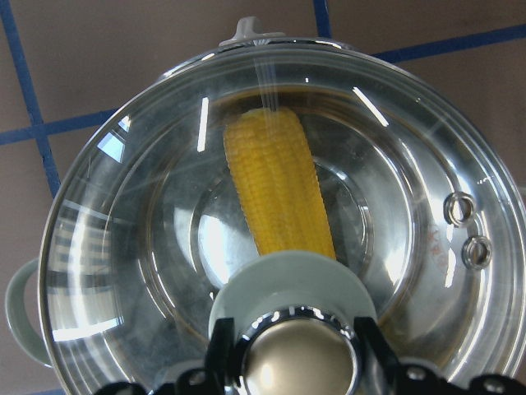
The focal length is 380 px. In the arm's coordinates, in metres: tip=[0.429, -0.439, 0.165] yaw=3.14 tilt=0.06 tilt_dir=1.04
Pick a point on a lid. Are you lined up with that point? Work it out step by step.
Lid: at (146, 238)
Spot straight below the gripper: (293, 337)
Gap right in the image ≈ -0.089 m
Gap up in the image ≈ 0.023 m
Image right, in the arm's axes = (cos(yaw), sin(yaw)) = (cos(3.14), sin(3.14)) = (-1.000, 0.002)
Image up, in the arm's axes = (-sin(yaw), cos(yaw)) = (-0.002, -1.000)
Move = gap right * image right + gap up * image up = -0.089 * (-1.000, 0.002) + 0.023 * (-0.002, -1.000) = (0.089, -0.023) m
New position = tip + move = (0.429, -0.439) + (0.089, -0.023) = (0.518, -0.462) m
Length of the move = sqrt(0.089^2 + (-0.023)^2) = 0.092 m
Lined up (within 0.02 m)? 0.092 >= 0.02, so no
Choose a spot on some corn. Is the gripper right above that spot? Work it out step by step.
Corn: at (271, 164)
Spot straight below the gripper: (293, 337)
Gap right in the image ≈ -0.009 m
Gap up in the image ≈ 0.069 m
Image right, in the arm's axes = (cos(yaw), sin(yaw)) = (cos(3.14), sin(3.14)) = (-1.000, 0.002)
Image up, in the arm's axes = (-sin(yaw), cos(yaw)) = (-0.002, -1.000)
Move = gap right * image right + gap up * image up = -0.009 * (-1.000, 0.002) + 0.069 * (-0.002, -1.000) = (0.009, -0.069) m
New position = tip + move = (0.429, -0.439) + (0.009, -0.069) = (0.438, -0.508) m
Length of the move = sqrt(0.009^2 + (-0.069)^2) = 0.070 m
Lined up (within 0.02 m)? 0.070 >= 0.02, so no
